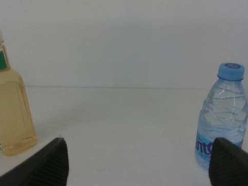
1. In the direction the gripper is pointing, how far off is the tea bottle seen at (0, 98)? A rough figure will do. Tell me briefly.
9 inches in the pointing direction.
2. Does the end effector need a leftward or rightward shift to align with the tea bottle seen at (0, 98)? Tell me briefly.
Left for the tea bottle seen at (0, 98).
